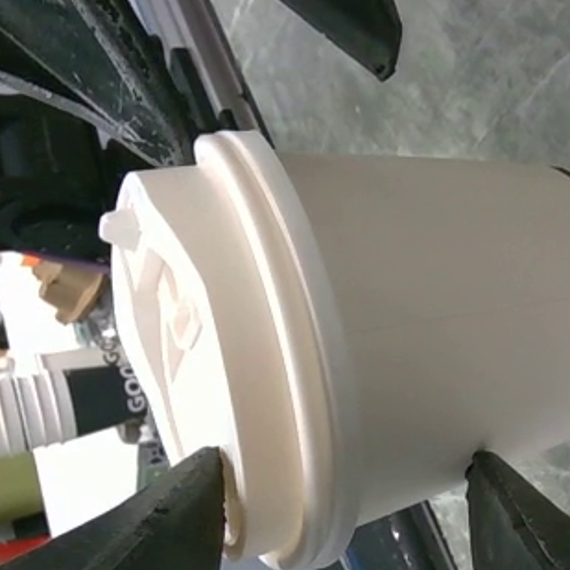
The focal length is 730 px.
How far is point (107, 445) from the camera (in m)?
1.35
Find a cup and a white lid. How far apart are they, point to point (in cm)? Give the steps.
Cup: pixel (351, 323), depth ≈ 12.1 cm
White lid: pixel (220, 332), depth ≈ 11.5 cm
Offset across the image ≈ 2.1 cm
Depth offset = 12.1 − 11.5 = 0.6 cm
Straight-line distance = √(offset across the image² + depth offset²) = √(2.1² + 0.6²) = 2.2 cm
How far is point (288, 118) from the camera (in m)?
0.38
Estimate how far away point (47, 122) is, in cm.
41.3
